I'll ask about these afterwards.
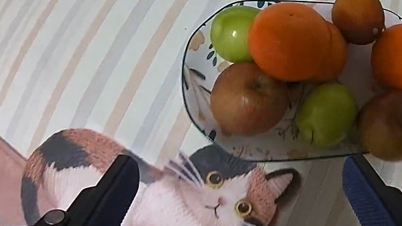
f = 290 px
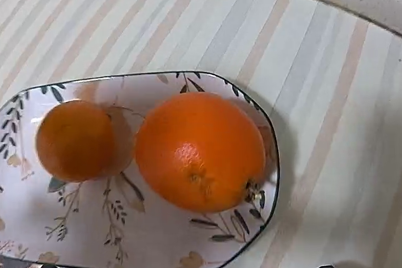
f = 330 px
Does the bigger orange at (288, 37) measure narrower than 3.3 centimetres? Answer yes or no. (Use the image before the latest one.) No
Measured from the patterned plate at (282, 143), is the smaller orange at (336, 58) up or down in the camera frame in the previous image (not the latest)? Up
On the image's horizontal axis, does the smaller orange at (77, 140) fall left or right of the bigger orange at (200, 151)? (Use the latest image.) Left
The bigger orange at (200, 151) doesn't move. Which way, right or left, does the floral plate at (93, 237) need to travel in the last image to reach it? Right
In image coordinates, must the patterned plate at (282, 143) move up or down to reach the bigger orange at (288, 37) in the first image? Up
